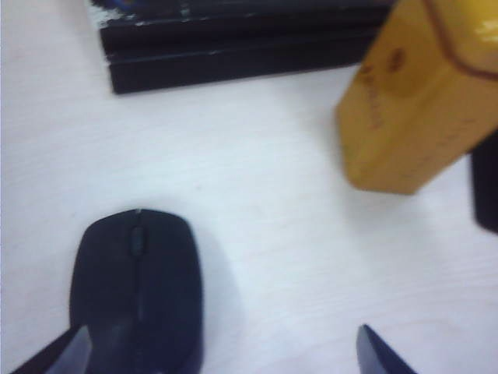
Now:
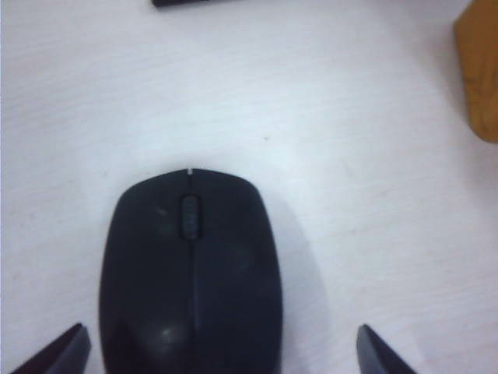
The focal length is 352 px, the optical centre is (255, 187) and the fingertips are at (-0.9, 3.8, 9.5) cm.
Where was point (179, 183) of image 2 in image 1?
[130, 218]
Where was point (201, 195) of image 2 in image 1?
[147, 226]
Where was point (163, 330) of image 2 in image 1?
[114, 328]
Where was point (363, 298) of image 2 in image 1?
[267, 302]
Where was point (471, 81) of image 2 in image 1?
[345, 148]
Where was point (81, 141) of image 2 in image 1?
[54, 191]
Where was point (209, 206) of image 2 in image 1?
[152, 234]
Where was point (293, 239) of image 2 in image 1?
[216, 260]
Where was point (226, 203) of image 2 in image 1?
[164, 232]
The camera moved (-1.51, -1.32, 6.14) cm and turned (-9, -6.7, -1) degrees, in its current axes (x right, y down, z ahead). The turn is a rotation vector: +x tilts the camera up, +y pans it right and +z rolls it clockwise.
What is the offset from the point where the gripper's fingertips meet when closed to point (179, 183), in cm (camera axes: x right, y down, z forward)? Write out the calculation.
Same point in image 1: (130, 218)
Lens distortion: small
Corrected for the turn = (130, 218) rotated by (9, 6.7, 1) degrees = (175, 161)
Parallax in y = 161 - 183 = -22 px
Pixels from centre = 161 - 187 = -26 px
Depth = (focal length * move down - pixels from centre * move ahead) / parallax = (352 * (-1.32) - (-26) * 6.14) / (-22) = (-464.64 - (-159.64)) / (-22) = -305 / (-22) = 13.9 cm
Right of the camera = (x - centre x) * depth / focal length = (179 - 255) * 13.9 / 352 = -3.0 cm
Down from the camera = (y - centre y) * depth / focal length = (183 - 187) * 13.9 / 352 = -0.2 cm
Offset = (right, down, depth) - fingertips = (-3.0, -0.2, 13.9) - (-0.9, 3.8, 9.5) = (-2.1, -4.0, 4.4) cm
Between the fingers? no
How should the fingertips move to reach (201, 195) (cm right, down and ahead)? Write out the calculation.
Same point in image 1: (147, 226)
Lens distortion: small
Corrected for the turn = (147, 226) rotated by (9, 6.7, 1) degrees = (191, 169)
Parallax in y = 169 - 195 = -26 px
Pixels from centre = 169 - 187 = -18 px
Depth = (focal length * move down - pixels from centre * move ahead) / parallax = (352 * (-1.32) - (-18) * 6.14) / (-26) = (-464.64 - (-110.52)) / (-26) = -354.12 / (-26) = 13.6 cm
Right of the camera = (x - centre x) * depth / focal length = (201 - 255) * 13.6 / 352 = -2.1 cm
Down from the camera = (y - centre y) * depth / focal length = (195 - 187) * 13.6 / 352 = 0.3 cm
Offset = (right, down, depth) - fingertips = (-2.1, 0.3, 13.6) - (-0.9, 3.8, 9.5) = (-1.2, -3.5, 4.1) cm
Between the fingers? no
